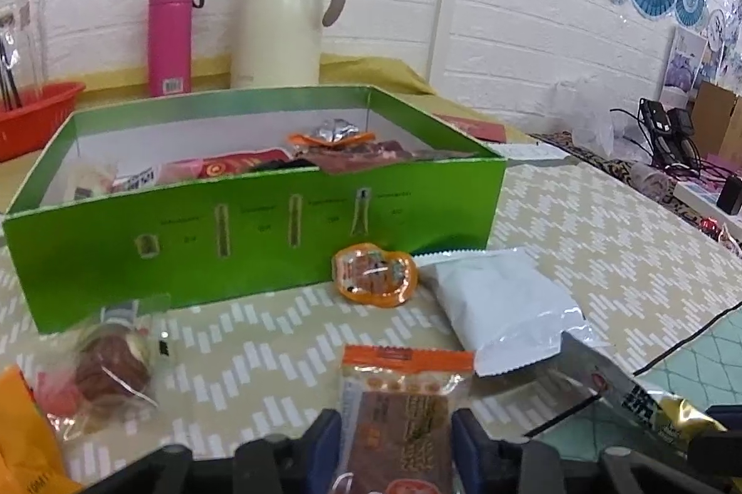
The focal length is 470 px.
### the small orange packet at pixel <375, 273> broader than 2 inches
no

### Please, the length of the small orange packet at pixel <375, 273>? Reply in plain English.
It's 1.8 inches long.

### Which one is closer up, the pink bottle at pixel <169, 35> or the small orange packet at pixel <375, 273>? Reply in plain English.
Should be the small orange packet.

### At what distance from the camera does the white pouch at pixel <502, 309> appear? Reply in plain English.
Close to 8.7 inches.

### Distance from the open green box at pixel <240, 246> to the cream thermos jug at pixel <285, 13>? Reply in plain English.
Just about 18.7 inches.

### Check which of the cream thermos jug at pixel <285, 13> and the open green box at pixel <240, 246> is farther from the camera. Reply in plain English.
That would be the cream thermos jug.

